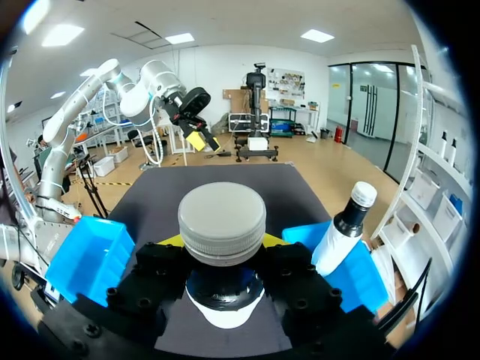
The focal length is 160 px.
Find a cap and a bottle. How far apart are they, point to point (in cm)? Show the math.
Cap: pixel (222, 215), depth ≈ 7.4 cm
Bottle: pixel (342, 235), depth ≈ 18.5 cm
Offset in the image plane ≈ 18.7 cm
Depth offset = 18.5 − 7.4 = 11.1 cm
Distance = √(offset in the image plane² + depth offset²) = √(18.7² + 11.1²) = 21.7 cm
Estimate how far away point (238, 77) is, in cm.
348.6
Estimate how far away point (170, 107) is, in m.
0.360
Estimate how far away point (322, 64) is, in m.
3.178
